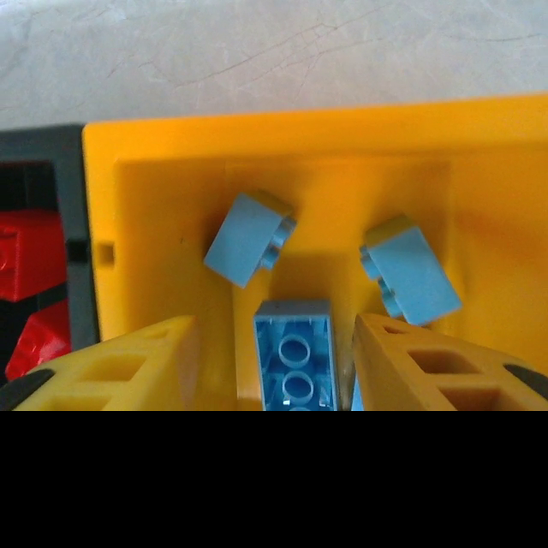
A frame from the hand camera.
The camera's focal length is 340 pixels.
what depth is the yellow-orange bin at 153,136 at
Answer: Around 8 centimeters.
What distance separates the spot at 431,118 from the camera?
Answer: Around 7 centimeters.
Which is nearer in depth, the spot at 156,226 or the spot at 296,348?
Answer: The spot at 156,226.
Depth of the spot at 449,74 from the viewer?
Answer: Around 14 centimeters.
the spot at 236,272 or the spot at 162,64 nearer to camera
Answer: The spot at 236,272.
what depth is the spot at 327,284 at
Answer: Around 15 centimeters.
